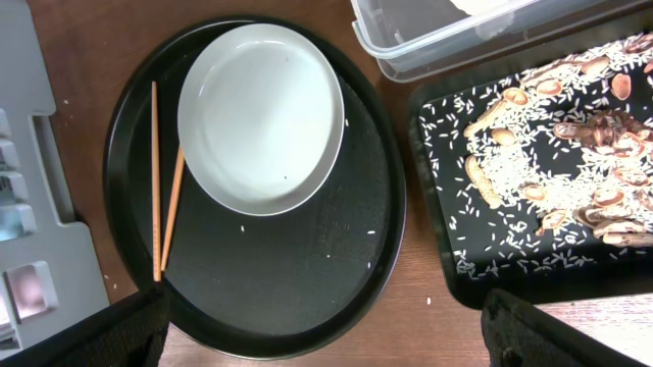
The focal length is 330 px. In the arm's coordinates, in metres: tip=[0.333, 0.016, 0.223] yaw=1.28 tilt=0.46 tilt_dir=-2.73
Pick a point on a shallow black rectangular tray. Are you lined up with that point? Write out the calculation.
Shallow black rectangular tray: pixel (617, 278)
Where the gripper would land: (398, 204)
Gap right in the picture ≈ 0.165 m
Gap up in the picture ≈ -0.050 m
Picture right, in the arm's axes = (cos(yaw), sin(yaw)) = (cos(1.28), sin(1.28)) = (0.287, 0.958)
Picture up, in the arm's axes = (-sin(yaw), cos(yaw)) = (-0.958, 0.287)
Move = gap right × picture right + gap up × picture up = 0.165 × (0.287, 0.958) + (-0.050) × (-0.958, 0.287) = (0.095, 0.144) m
New position = tip + move = (0.333, 0.016) + (0.095, 0.144) = (0.428, 0.160) m
Distance to move = √(0.095² + 0.144²) = 0.173 m
Lined up (within 0.02 m)? 0.173 ≥ 0.02, so no
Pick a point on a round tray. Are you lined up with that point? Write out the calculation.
Round tray: pixel (275, 280)
Where the gripper would land: (398, 204)
Gap right in the picture ≈ -0.130 m
Gap up in the picture ≈ -0.092 m
Picture right, in the arm's axes = (cos(yaw), sin(yaw)) = (cos(1.28), sin(1.28)) = (0.287, 0.958)
Picture up, in the arm's axes = (-sin(yaw), cos(yaw)) = (-0.958, 0.287)
Move = gap right × picture right + gap up × picture up = -0.130 × (0.287, 0.958) + (-0.092) × (-0.958, 0.287) = (0.051, -0.151) m
New position = tip + move = (0.333, 0.016) + (0.051, -0.151) = (0.384, -0.135) m
Distance to move = √(0.051² + (-0.151)²) = 0.159 m
Lined up (within 0.02 m)? 0.159 ≥ 0.02, so no
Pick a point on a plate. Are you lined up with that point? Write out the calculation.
Plate: pixel (261, 116)
Where the gripper would land: (398, 204)
Gap right in the picture ≈ -0.142 m
Gap up in the picture ≈ 0.084 m
Picture right, in the arm's axes = (cos(yaw), sin(yaw)) = (cos(1.28), sin(1.28)) = (0.287, 0.958)
Picture up, in the arm's axes = (-sin(yaw), cos(yaw)) = (-0.958, 0.287)
Move = gap right × picture right + gap up × picture up = -0.142 × (0.287, 0.958) + 0.084 × (-0.958, 0.287) = (-0.121, -0.112) m
New position = tip + move = (0.333, 0.016) + (-0.121, -0.112) = (0.212, -0.096) m
Distance to move = √((-0.121)² + (-0.112)²) = 0.165 m
Lined up (within 0.02 m)? 0.165 ≥ 0.02, so no
